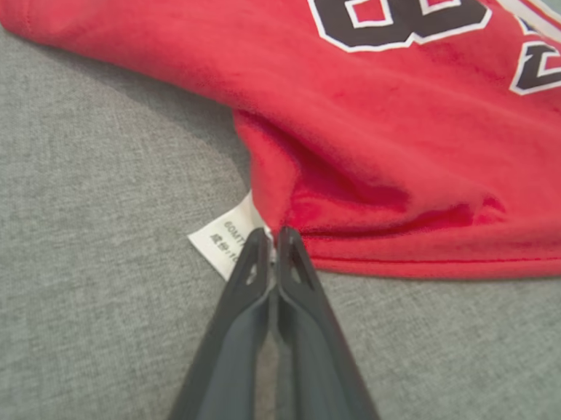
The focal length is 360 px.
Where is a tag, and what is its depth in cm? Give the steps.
Position in the image: (219, 240)
Endpoints: (205, 258), (262, 219)
Size in the image = √((262 - 205)² + (258 - 219)²) = 69 px
True size ≈ 2.1 cm
Depth = focal length × true size / size in the image = 360 × 2.1 / 69 = 11.0 cm
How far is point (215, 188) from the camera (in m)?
0.111
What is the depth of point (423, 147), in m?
0.131
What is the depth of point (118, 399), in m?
0.076
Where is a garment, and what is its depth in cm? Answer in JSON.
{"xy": [484, 145], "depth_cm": 13.7}
